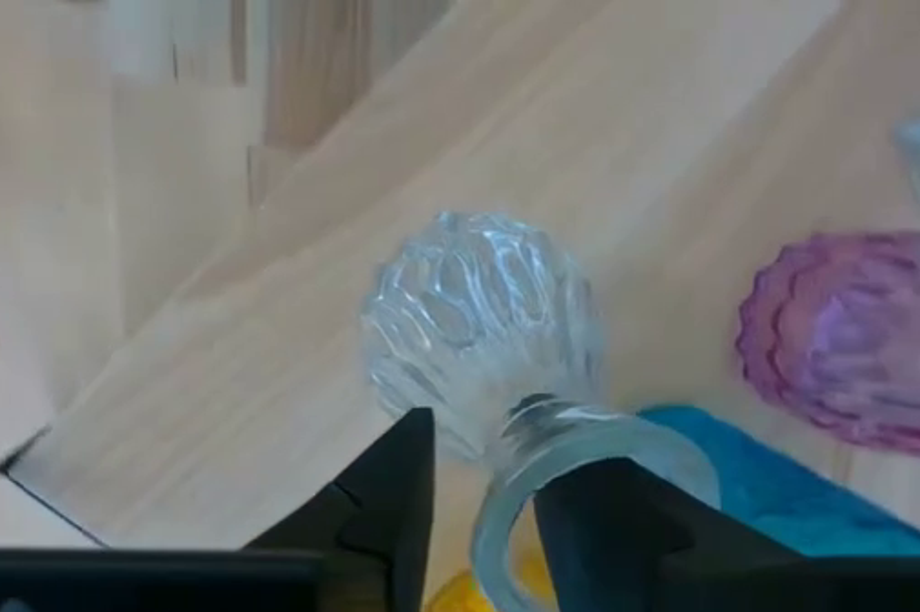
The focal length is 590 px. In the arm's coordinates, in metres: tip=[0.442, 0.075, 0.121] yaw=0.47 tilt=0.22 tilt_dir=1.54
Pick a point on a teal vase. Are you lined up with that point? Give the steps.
Teal vase: at (760, 481)
Spot straight below the gripper: (439, 352)
Offset right in the image ≈ 0.079 m
Offset up in the image ≈ -0.027 m
Image right, in the arm's axes = (cos(yaw), sin(yaw)) = (cos(0.47), sin(0.47)) = (0.892, 0.453)
Image up, in the arm's axes = (-sin(yaw), cos(yaw)) = (-0.453, 0.892)
Move = offset right * image right + offset up * image up = 0.079 * (0.892, 0.453) + (-0.027) * (-0.453, 0.892) = (0.083, 0.012) m
Target = tip + move = (0.442, 0.075) + (0.083, 0.012) = (0.525, 0.087) m
Distance to move = sqrt(0.083^2 + 0.012^2) = 0.084 m
Lined up (within 0.02 m)? 0.084 >= 0.02, so no
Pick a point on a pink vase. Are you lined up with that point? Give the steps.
Pink vase: at (888, 346)
Spot straight below the gripper: (439, 352)
Offset right in the image ≈ 0.118 m
Offset up in the image ≈ 0.006 m
Image right, in the arm's axes = (cos(yaw), sin(yaw)) = (cos(0.47), sin(0.47)) = (0.892, 0.453)
Image up, in the arm's axes = (-sin(yaw), cos(yaw)) = (-0.453, 0.892)
Move = offset right * image right + offset up * image up = 0.118 * (0.892, 0.453) + 0.006 * (-0.453, 0.892) = (0.103, 0.059) m
Target = tip + move = (0.442, 0.075) + (0.103, 0.059) = (0.545, 0.134) m
Distance to move = sqrt(0.103^2 + 0.059^2) = 0.119 m
Lined up (within 0.02 m)? 0.119 >= 0.02, so no
